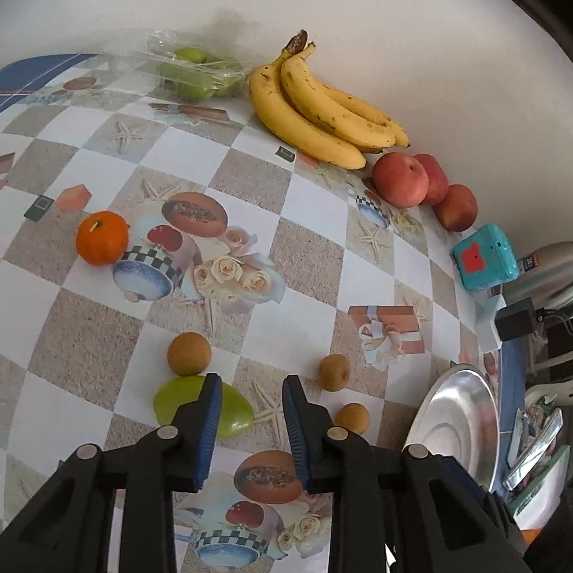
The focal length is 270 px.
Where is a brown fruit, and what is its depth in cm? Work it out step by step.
Pixel: (190, 351)
Edge pixels: (167, 353), (211, 353)
Size in pixels = 211 - 167 = 44 px
True size ≈ 2.6 cm
Distance = focal length × true size / size in pixels = 270 × 2.6 / 44 = 16.0 cm
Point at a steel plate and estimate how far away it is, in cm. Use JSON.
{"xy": [456, 422], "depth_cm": 22.7}
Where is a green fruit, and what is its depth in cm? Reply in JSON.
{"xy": [236, 418], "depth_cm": 13.6}
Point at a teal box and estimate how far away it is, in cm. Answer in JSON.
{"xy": [476, 263], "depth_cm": 27.8}
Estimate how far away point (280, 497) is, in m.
0.155
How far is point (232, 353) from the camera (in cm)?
17.8
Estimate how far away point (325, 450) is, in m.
0.074
